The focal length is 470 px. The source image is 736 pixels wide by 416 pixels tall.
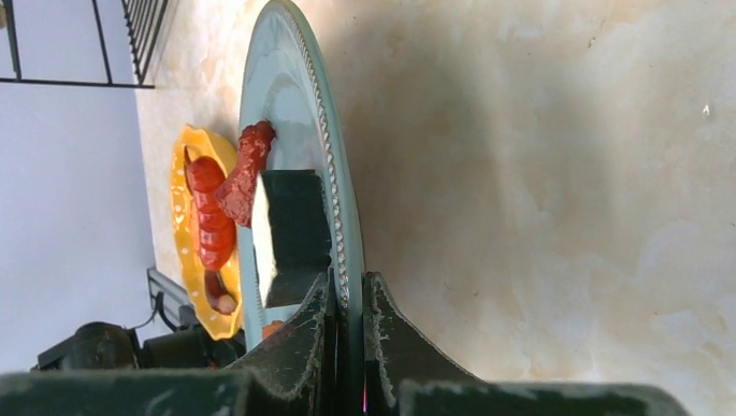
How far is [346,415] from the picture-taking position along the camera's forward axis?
0.314 feet

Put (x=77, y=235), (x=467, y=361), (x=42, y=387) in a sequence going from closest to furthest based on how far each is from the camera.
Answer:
(x=42, y=387) → (x=467, y=361) → (x=77, y=235)

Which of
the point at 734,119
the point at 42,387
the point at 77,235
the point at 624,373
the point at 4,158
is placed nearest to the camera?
the point at 42,387

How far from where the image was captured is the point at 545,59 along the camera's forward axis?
161 millimetres

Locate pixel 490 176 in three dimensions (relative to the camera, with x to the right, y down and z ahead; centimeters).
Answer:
(4.9, -1.2, 18.5)

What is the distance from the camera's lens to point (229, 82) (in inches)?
15.40

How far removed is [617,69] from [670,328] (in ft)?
0.262

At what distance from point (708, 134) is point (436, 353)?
101 mm

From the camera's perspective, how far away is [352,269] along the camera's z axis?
0.357 ft

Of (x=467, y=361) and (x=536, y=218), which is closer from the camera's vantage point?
(x=536, y=218)

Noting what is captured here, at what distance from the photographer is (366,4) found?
23.5 cm

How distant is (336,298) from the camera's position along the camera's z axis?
0.118m

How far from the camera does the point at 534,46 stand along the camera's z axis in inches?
6.44

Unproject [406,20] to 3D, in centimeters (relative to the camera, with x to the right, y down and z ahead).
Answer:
(1.8, -8.5, 21.4)

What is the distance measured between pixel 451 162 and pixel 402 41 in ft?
0.208

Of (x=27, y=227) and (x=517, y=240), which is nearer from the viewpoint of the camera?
(x=517, y=240)

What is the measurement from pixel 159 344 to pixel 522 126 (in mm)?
434

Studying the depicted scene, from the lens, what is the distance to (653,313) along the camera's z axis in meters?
0.141

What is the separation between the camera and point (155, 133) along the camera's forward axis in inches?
24.25

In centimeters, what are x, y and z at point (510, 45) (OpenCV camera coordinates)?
(5.2, -5.9, 17.1)

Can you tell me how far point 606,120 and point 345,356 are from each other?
0.109 metres

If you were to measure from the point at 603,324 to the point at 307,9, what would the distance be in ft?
0.761
